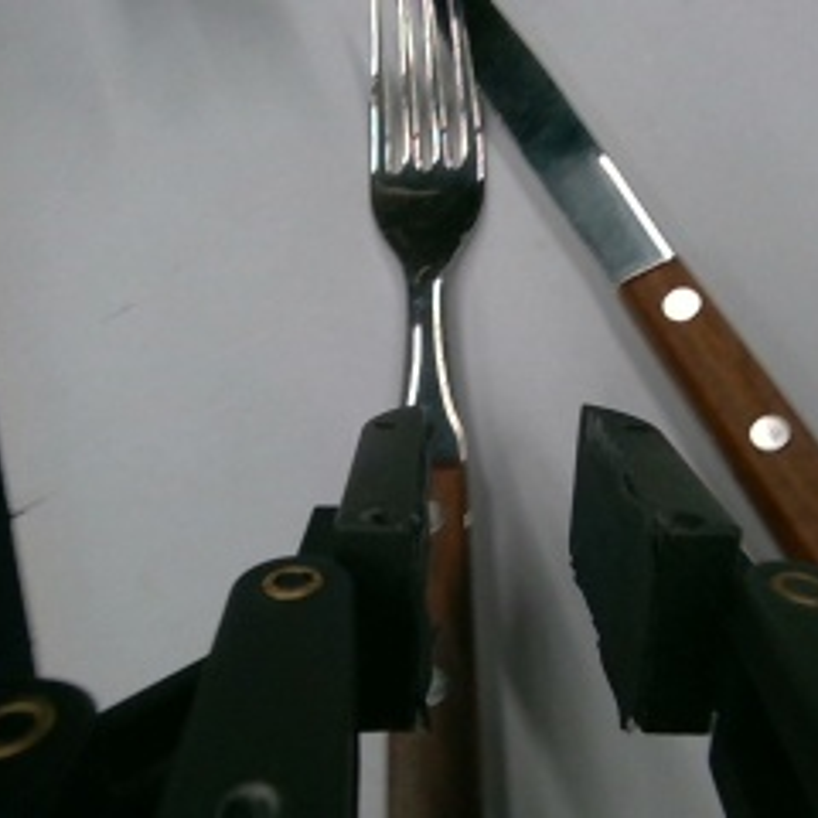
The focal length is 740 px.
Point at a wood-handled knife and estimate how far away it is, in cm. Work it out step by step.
Position in the image: (710, 373)
Endpoints: (689, 398), (753, 351)
Apparent size = √((753 - 689)² + (398 - 351)²) = 79 px
Actual size ≈ 1.4 cm
Depth = focal length · actual size / apparent size = 740 · 1.4 / 79 = 13.1 cm
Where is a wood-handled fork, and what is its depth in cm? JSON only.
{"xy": [427, 206], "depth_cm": 15.0}
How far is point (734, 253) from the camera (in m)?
0.14
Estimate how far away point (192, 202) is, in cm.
16.2
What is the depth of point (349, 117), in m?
0.17
